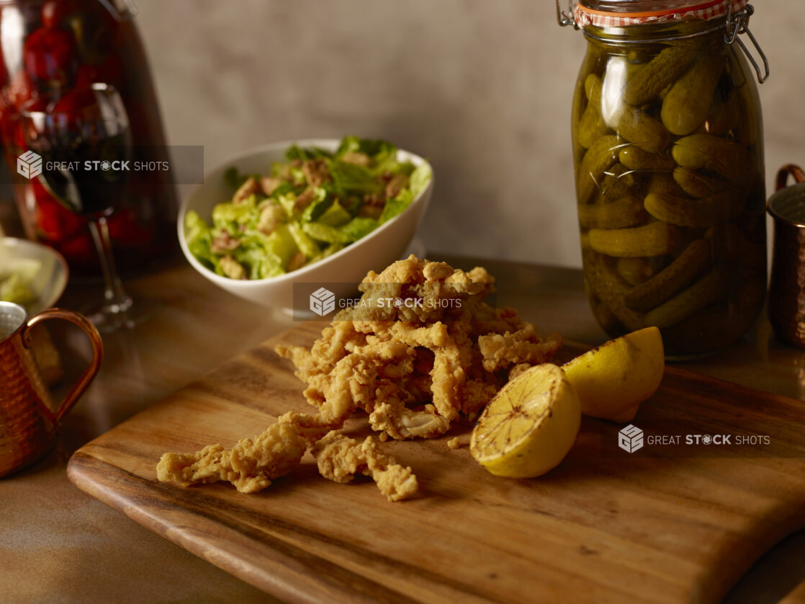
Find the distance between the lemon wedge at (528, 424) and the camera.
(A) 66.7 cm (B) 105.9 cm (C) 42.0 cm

A

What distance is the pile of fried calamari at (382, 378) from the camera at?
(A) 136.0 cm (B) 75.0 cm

B

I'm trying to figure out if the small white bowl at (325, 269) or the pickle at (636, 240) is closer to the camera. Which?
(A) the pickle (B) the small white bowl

A

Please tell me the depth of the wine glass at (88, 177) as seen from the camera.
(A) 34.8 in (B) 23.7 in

A

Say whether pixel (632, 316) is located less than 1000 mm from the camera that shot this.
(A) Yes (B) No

A

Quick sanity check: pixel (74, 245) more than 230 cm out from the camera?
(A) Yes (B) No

B

